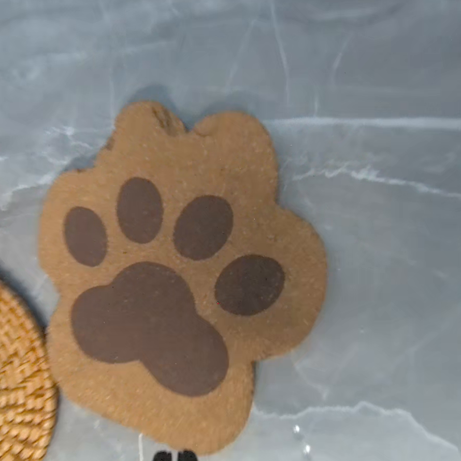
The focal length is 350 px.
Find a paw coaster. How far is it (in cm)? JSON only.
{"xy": [179, 292], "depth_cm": 13.4}
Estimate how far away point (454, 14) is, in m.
0.109
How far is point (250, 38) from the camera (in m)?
0.129
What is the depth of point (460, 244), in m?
0.110
